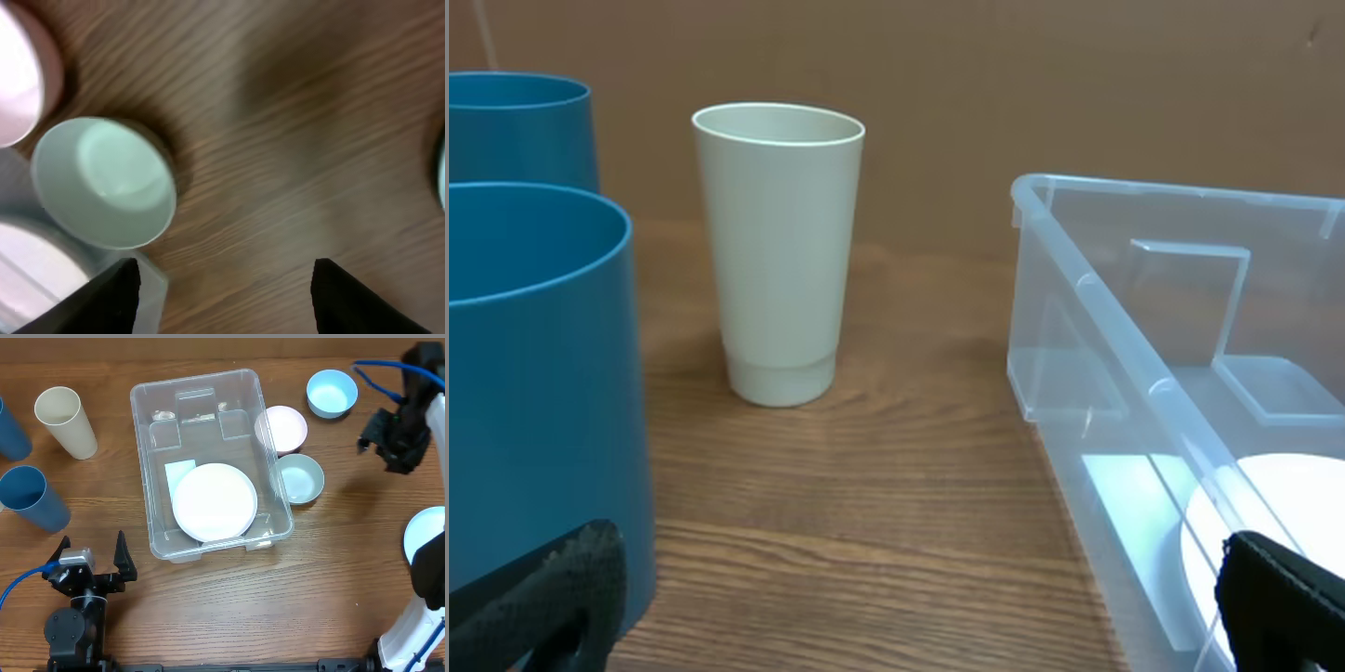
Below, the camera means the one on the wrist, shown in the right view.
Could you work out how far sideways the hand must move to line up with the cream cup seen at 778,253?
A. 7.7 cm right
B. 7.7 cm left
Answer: B
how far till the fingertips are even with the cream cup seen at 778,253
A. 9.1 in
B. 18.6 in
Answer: A
